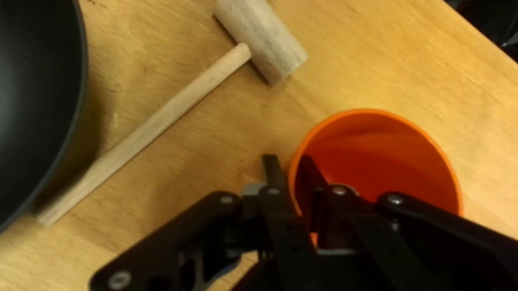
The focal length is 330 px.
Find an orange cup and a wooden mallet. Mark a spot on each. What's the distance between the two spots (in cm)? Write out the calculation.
Orange cup: at (373, 153), depth ≈ 19.5 cm
Wooden mallet: at (269, 46), depth ≈ 20.0 cm
Offset in the image plane ≈ 8.8 cm
Depth offset = 20.0 - 19.5 = 0.5 cm
Total distance = √(offset in the image plane² + depth offset²) = √(8.8² + 0.5²) = 8.8 cm
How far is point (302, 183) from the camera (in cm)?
15.7
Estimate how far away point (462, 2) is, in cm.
81.3
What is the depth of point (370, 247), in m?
0.089
